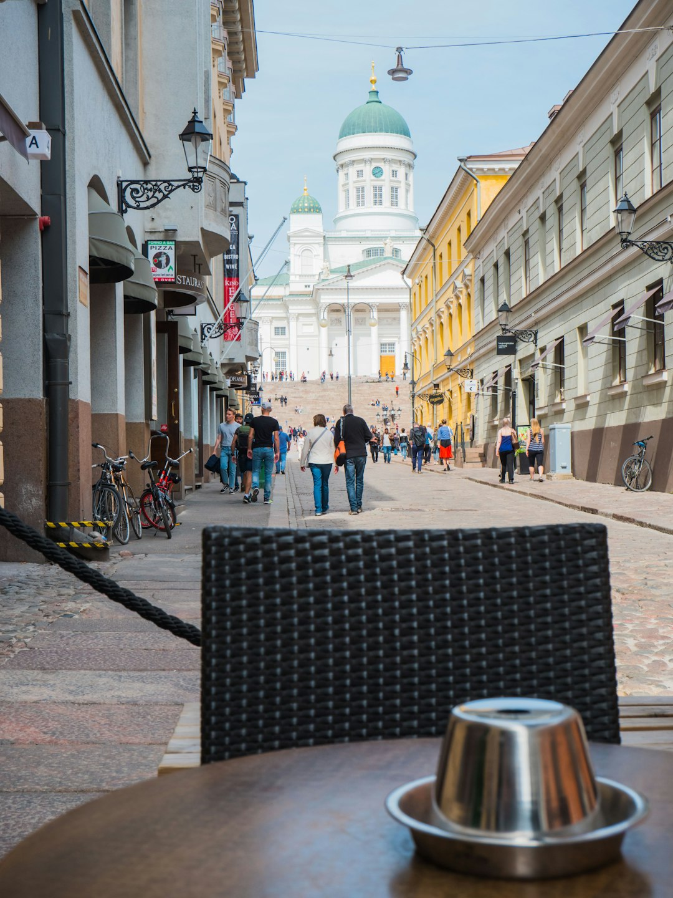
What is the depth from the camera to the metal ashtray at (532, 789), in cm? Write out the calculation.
Edge pixels: (385, 805), (647, 805)
Actual size across the line of sight ~ 27.1 cm
Size in the image = 647 - 385 = 262 px
Focal length ~ 1070 px
Distance = focal length * actual size / size in the image = 1070 * 27.1 / 262 = 110.7 cm
